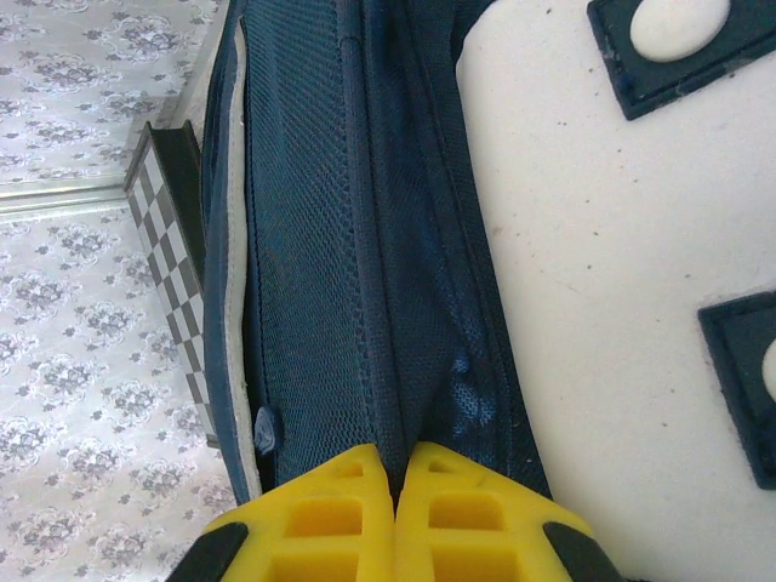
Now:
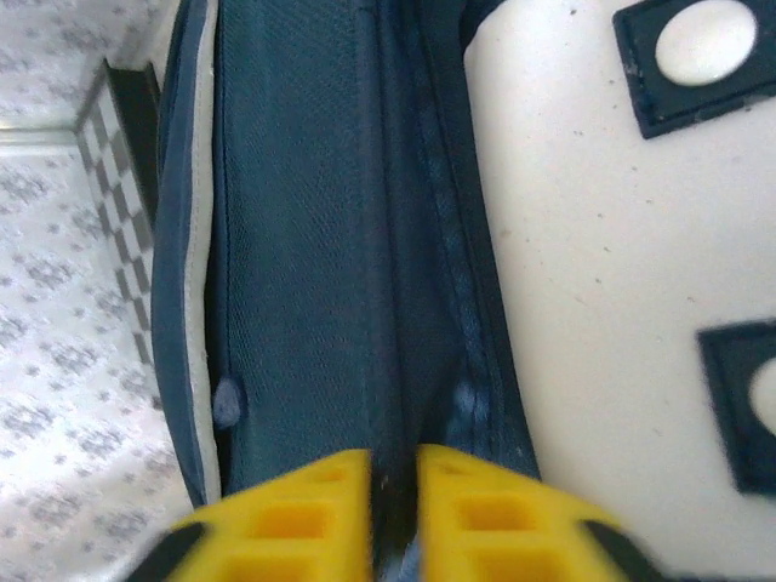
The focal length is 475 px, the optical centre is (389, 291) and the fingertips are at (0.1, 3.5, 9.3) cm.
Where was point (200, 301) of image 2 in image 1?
[239, 334]
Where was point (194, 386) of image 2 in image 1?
[237, 415]
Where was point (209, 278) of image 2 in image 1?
[245, 312]
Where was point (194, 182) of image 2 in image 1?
[230, 224]
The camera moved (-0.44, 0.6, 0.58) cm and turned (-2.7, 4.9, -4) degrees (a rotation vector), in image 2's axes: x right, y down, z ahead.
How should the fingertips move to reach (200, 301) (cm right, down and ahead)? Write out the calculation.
Same point in image 1: (239, 334)
Lens distortion: small
With the camera's turn undone = (239, 334) rotated by (2.7, -4.9, 4) degrees = (192, 300)
Parallax in x = 192 - 200 = -8 px, too small to triangulate
Depth ≈ 15.5 cm
Right of the camera = (x - centre x) × depth / focal length = (200 - 389) × 15.5 / 475 = -6.2 cm
Down from the camera = (y - centre y) × depth / focal length = (301 - 291) × 15.5 / 475 = 0.3 cm
Offset = (right, down, depth) - fingertips = (-6.2, 0.3, 15.5) - (0.1, 3.5, 9.3) = (-6.3, -3.2, 6.2) cm
Between the fingers? no
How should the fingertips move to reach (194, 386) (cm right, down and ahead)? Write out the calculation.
Same point in image 1: (237, 415)
Lens distortion: small
With the camera's turn undone = (237, 415) rotated by (2.7, -4.9, 4) degrees = (185, 382)
Parallax in x = 185 - 194 = -9 px, too small to triangulate
Depth ≈ 15.3 cm
Right of the camera = (x - centre x) × depth / focal length = (194 - 389) × 15.3 / 475 = -6.3 cm
Down from the camera = (y - centre y) × depth / focal length = (386 - 291) × 15.3 / 475 = 3.1 cm
Offset = (right, down, depth) - fingertips = (-6.3, 3.1, 15.3) - (0.1, 3.5, 9.3) = (-6.4, -0.4, 6.0) cm
Between the fingers? no
